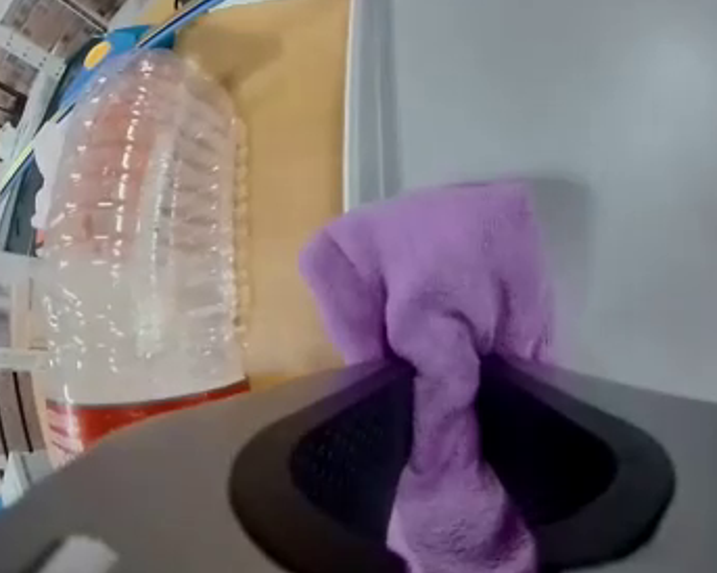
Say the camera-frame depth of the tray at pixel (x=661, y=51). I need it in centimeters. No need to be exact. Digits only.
7
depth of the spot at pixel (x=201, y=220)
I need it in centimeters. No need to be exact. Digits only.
16
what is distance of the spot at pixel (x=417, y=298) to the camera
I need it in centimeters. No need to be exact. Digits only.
10
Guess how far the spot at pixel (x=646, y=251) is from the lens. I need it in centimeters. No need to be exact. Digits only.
8
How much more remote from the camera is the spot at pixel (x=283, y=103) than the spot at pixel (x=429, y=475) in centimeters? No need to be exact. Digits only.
7
